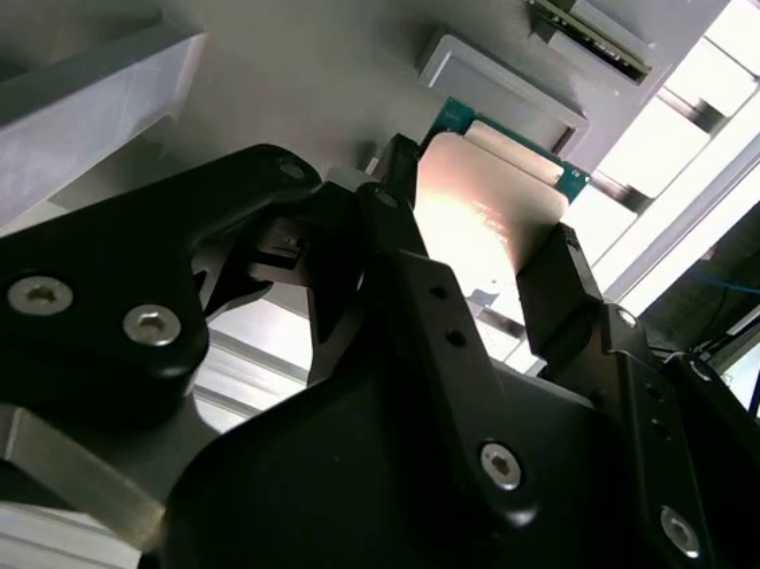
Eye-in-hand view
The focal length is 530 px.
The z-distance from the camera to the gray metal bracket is 12cm.
